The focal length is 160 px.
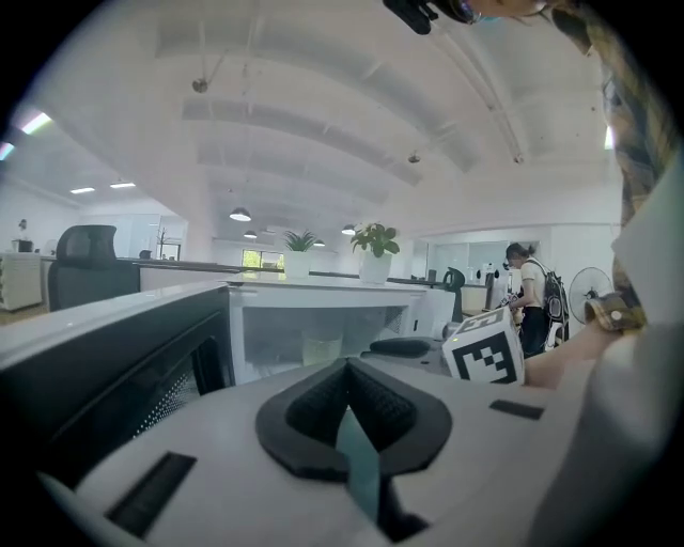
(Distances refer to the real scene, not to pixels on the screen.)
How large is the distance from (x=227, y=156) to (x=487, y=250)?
6.807 meters

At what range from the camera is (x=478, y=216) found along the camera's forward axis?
2.802 m

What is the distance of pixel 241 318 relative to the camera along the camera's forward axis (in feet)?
0.571

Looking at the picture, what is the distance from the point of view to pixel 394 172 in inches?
135.92

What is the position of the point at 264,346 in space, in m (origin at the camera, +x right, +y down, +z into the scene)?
(-0.221, 0.192, 0.396)

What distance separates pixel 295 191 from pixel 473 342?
504.8 centimetres

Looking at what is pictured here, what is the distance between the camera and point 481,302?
1.832m

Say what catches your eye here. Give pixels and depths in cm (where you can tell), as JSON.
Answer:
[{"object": "cup", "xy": [319, 347], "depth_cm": 26.7}, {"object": "person", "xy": [529, 283]}]

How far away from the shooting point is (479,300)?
181.0 cm

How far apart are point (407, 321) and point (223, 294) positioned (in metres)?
0.302

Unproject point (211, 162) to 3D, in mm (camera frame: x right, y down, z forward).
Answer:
(-3139, -2662, 2676)

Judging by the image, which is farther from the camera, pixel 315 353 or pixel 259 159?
pixel 259 159

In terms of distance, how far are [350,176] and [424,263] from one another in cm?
333.7

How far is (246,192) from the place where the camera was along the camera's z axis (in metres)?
3.952

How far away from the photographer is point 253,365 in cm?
30.0

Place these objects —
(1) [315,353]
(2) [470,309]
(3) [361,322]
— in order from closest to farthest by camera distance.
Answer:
(1) [315,353], (3) [361,322], (2) [470,309]

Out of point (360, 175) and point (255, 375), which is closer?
point (255, 375)

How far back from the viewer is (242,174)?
10.801 feet
